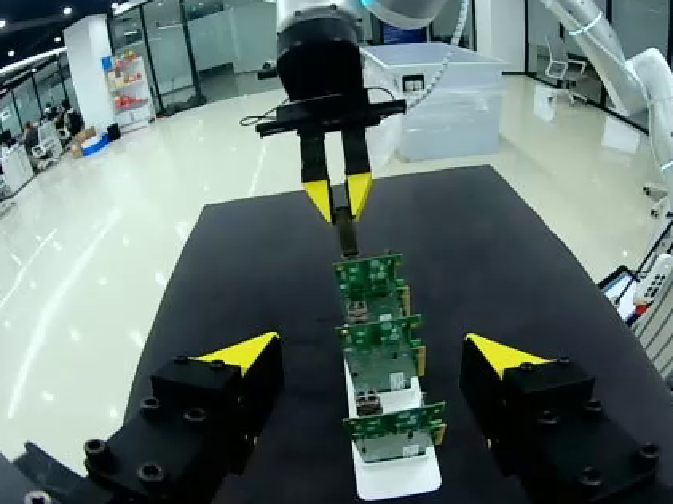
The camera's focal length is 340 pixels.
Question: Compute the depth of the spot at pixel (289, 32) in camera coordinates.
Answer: 22.8 centimeters

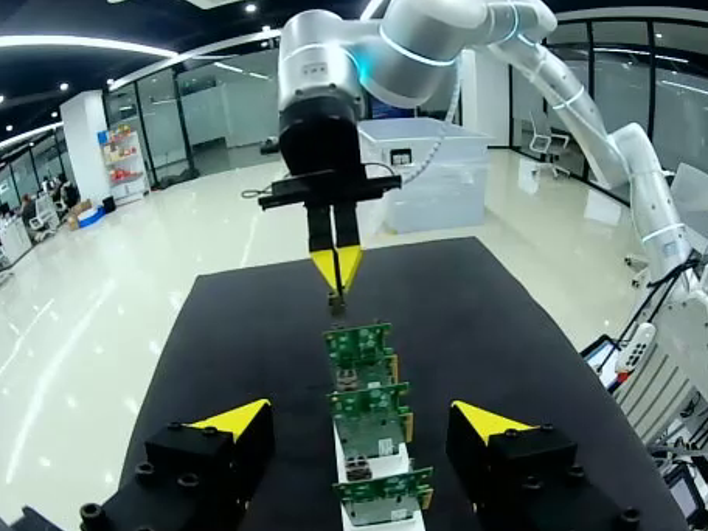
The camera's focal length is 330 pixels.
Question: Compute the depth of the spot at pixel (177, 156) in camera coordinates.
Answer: 522.0 centimeters

